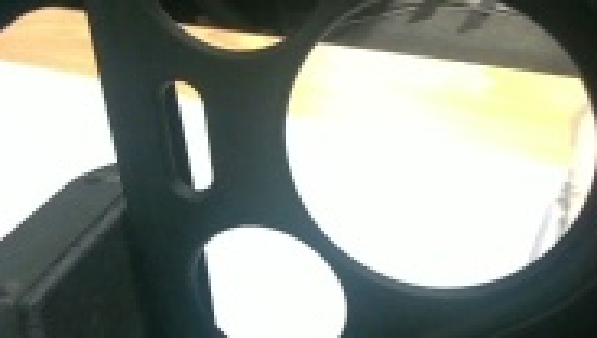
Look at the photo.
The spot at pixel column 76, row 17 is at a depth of 25.6 inches.
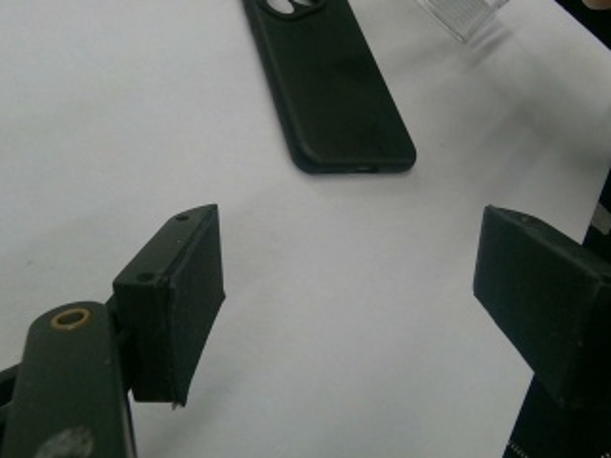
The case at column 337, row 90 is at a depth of 9.2 inches.
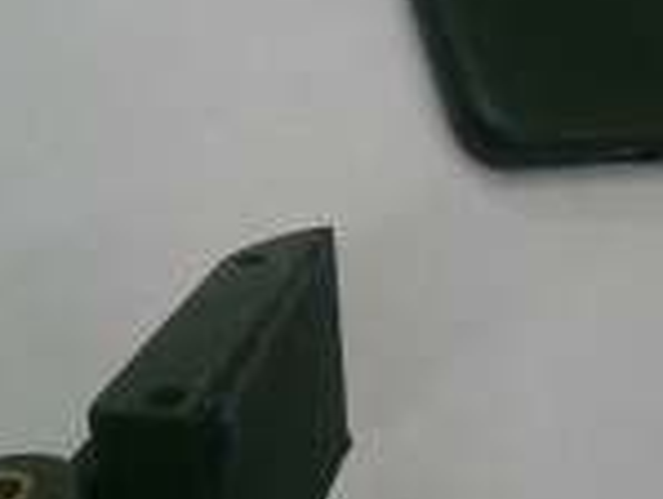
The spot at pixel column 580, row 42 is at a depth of 8.4 inches.
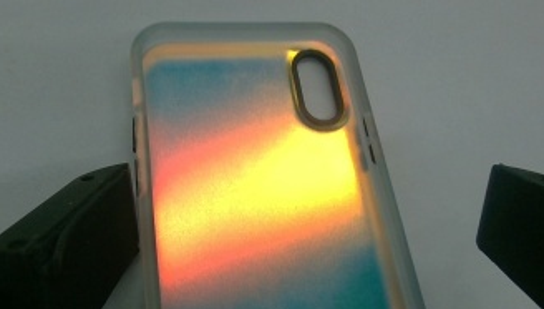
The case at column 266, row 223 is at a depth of 4.3 inches.
